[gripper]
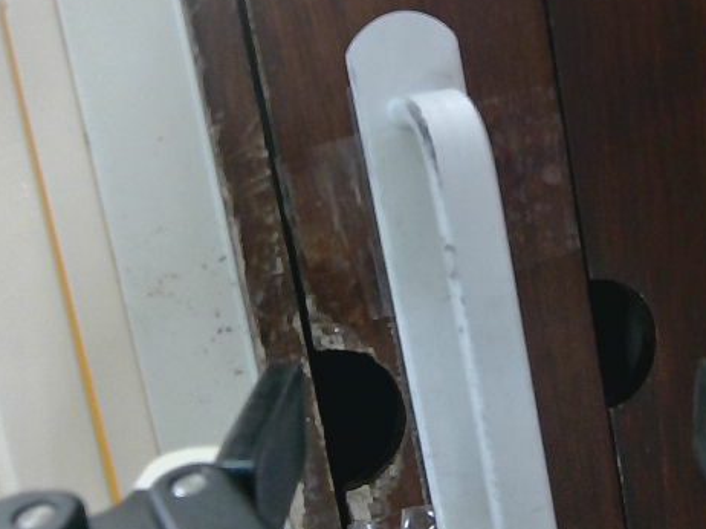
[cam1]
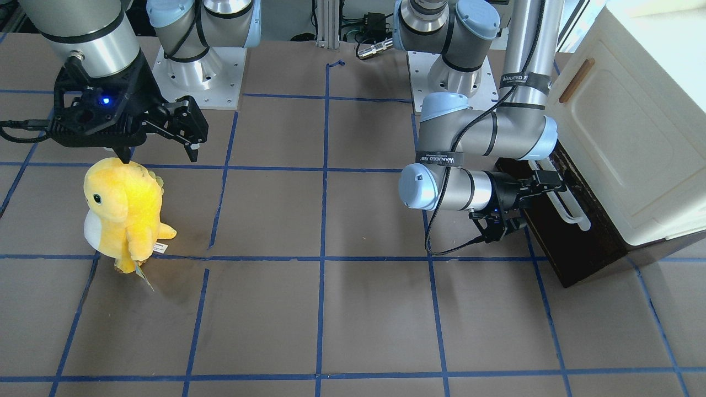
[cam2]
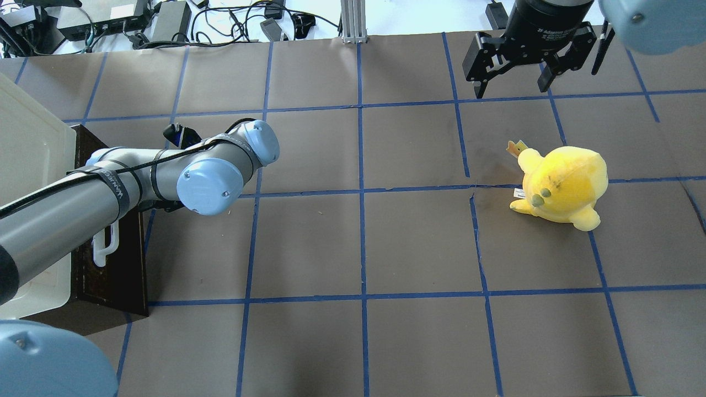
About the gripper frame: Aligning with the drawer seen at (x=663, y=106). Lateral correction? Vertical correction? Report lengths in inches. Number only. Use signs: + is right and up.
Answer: [+2.0, +2.1]
